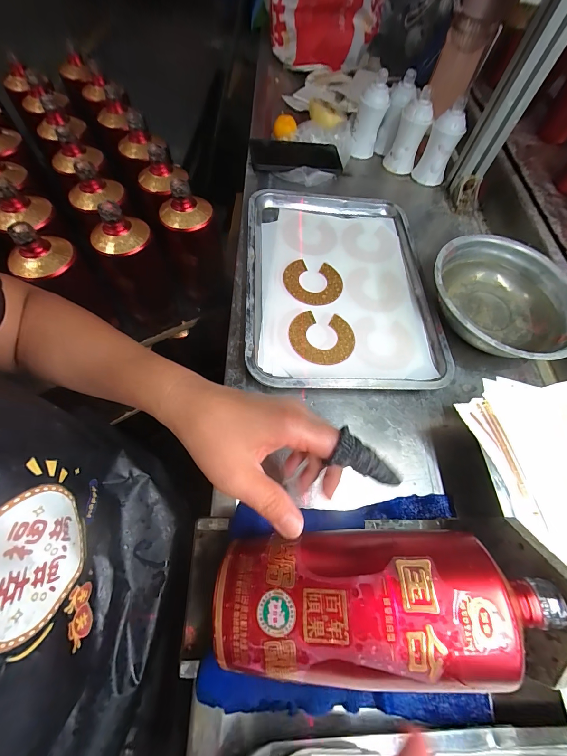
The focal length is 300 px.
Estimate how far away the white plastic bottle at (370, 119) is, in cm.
55.8
